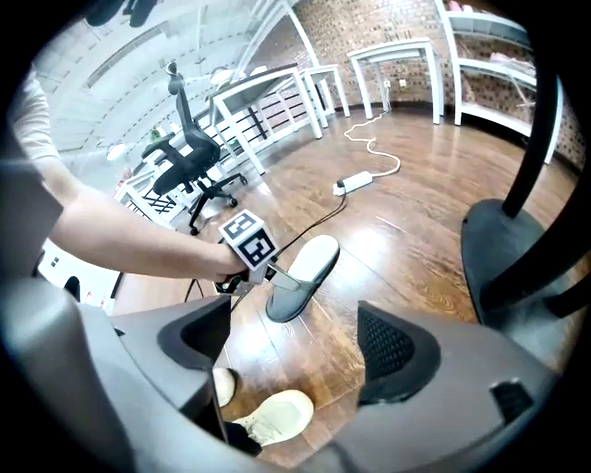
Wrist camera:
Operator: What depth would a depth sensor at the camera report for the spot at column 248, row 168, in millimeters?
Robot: approx. 1641 millimeters
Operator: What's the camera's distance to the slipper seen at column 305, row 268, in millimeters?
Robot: approx. 436 millimeters
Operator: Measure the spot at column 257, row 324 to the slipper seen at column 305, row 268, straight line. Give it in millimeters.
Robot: approx. 247 millimeters
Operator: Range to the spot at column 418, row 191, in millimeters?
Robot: approx. 450 millimeters
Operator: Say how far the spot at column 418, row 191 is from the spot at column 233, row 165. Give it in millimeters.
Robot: approx. 2459 millimeters
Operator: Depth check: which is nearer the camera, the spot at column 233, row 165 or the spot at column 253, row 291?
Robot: the spot at column 253, row 291
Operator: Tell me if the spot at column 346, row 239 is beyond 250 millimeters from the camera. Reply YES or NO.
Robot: YES
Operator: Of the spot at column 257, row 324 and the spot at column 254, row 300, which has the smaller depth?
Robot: the spot at column 257, row 324
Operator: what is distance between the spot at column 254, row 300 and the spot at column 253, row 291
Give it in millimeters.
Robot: approx. 37 millimeters
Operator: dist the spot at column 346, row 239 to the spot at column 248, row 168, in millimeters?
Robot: approx. 1633 millimeters
